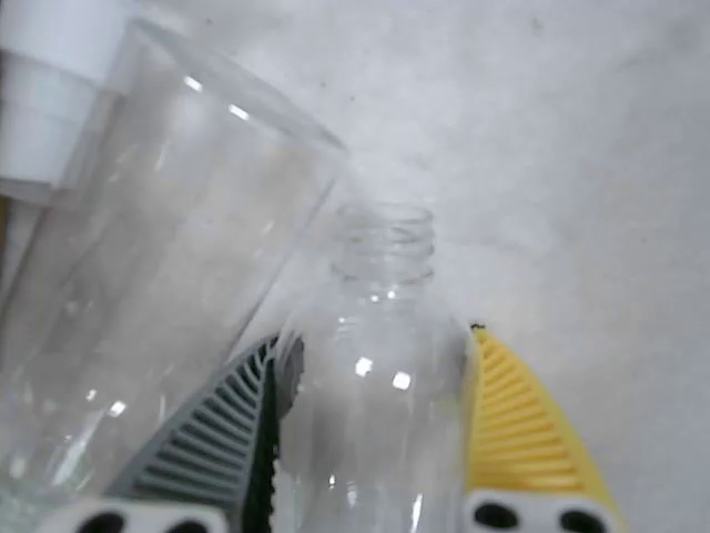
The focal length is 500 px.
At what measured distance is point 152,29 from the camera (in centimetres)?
11.2

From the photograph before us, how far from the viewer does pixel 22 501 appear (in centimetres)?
15.3

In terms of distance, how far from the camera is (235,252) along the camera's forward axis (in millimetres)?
124

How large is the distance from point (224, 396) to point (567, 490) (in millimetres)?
64

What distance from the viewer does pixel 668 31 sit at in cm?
10.2

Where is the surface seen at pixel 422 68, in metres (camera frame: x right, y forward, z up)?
(0.014, 0.108, 0.043)

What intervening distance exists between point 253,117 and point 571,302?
0.282ft

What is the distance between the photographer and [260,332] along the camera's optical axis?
130 mm

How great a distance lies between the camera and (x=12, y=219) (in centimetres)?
12.8

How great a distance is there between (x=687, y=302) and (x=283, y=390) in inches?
3.72

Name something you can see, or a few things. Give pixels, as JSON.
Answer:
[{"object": "clear uncapped bottle", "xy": [383, 289]}]

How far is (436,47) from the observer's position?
0.350 ft

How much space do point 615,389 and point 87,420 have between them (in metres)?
0.142

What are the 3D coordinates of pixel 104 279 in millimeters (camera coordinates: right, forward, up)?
(-65, 130, -3)

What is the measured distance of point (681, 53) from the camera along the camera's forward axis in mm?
103
